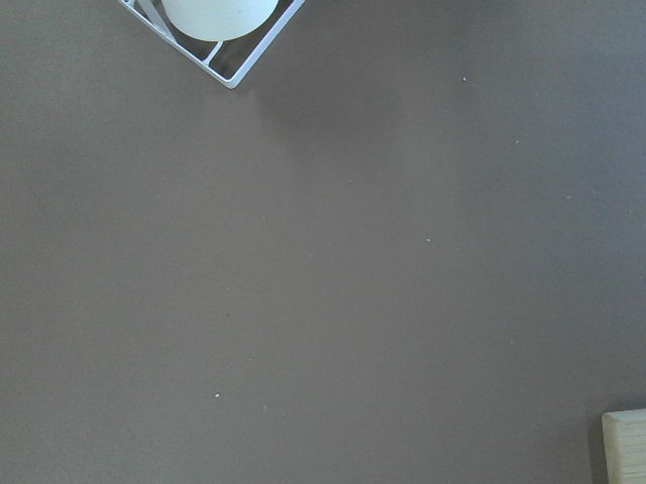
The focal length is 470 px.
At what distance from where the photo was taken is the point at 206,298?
0.37 meters

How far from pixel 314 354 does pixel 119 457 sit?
16.9 cm

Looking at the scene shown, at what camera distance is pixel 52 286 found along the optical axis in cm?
36.9

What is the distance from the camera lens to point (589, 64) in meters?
0.38

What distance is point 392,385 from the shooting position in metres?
0.36

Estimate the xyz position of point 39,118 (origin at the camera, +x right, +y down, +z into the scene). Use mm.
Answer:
(-229, -102, 377)

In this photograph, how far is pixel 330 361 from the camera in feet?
1.20

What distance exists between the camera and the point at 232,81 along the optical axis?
0.38m

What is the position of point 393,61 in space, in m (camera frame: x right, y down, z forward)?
(0.057, -0.149, 0.381)

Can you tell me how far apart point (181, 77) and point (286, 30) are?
9.3cm

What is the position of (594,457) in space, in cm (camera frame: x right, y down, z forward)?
(21.0, 16.5, 36.2)

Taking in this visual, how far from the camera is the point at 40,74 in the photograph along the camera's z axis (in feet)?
1.25

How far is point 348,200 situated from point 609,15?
264 millimetres

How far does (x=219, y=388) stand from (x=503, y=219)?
26.0cm

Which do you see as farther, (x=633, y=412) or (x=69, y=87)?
(x=69, y=87)

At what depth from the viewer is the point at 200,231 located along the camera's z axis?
1.221 feet

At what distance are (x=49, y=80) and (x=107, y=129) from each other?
63 mm

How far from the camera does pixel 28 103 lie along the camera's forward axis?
0.38m

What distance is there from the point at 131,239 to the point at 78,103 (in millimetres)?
120
